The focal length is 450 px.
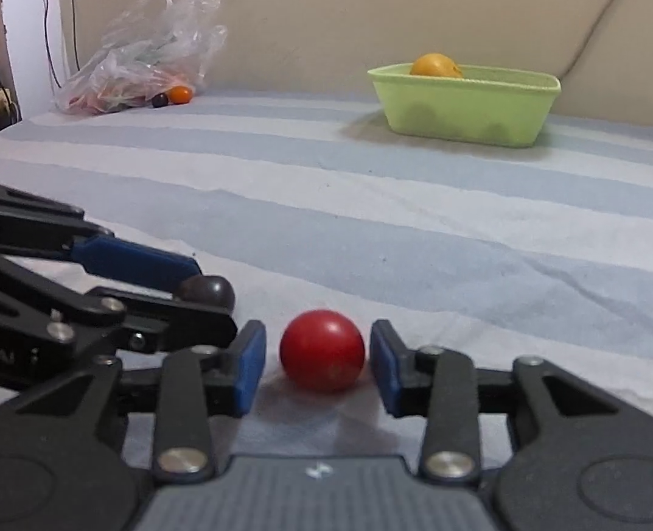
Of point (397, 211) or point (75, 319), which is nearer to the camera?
point (75, 319)

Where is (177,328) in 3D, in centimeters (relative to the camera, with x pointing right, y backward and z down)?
(-4.8, -14.1, 2.1)

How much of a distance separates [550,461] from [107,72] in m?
0.668

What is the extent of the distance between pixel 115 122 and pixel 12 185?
20.3cm

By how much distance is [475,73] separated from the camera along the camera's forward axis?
464 millimetres

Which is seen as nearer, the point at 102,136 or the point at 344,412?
the point at 344,412

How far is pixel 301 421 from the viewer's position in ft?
0.476

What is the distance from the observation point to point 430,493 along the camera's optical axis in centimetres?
5.0

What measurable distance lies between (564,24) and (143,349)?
22.14 inches

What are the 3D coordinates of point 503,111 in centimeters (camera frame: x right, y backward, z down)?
(14.5, -33.1, -12.2)

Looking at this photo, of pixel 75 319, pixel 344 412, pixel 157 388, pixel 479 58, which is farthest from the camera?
pixel 479 58

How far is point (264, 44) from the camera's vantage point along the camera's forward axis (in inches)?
24.36

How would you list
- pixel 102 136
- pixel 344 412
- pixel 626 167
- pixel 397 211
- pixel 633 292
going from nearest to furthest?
pixel 344 412 < pixel 633 292 < pixel 397 211 < pixel 626 167 < pixel 102 136

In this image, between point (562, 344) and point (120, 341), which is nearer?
point (120, 341)

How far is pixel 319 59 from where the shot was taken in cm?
59.9

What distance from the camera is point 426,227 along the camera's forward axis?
0.799 feet

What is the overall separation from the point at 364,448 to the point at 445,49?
531 mm

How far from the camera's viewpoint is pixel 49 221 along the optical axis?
0.535ft

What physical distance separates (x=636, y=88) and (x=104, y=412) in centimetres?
61.3

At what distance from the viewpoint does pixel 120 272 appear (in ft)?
0.594

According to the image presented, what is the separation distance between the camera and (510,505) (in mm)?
46

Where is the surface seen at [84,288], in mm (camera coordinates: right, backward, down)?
(-126, -214, 14)

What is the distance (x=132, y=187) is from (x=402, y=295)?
0.761 feet
